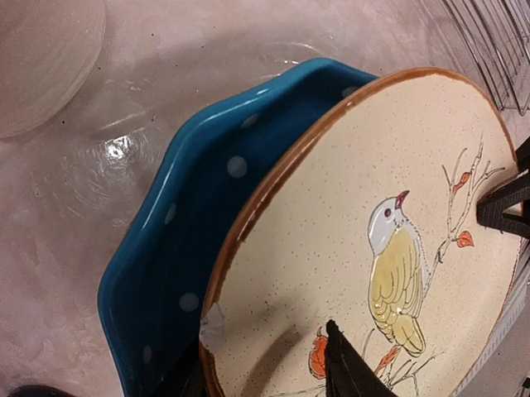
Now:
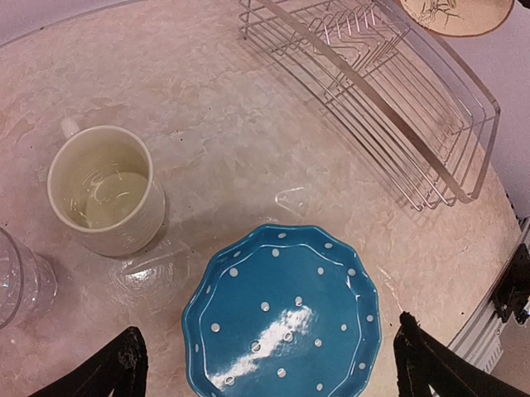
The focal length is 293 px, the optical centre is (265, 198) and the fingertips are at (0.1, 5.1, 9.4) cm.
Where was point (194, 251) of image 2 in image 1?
[154, 117]
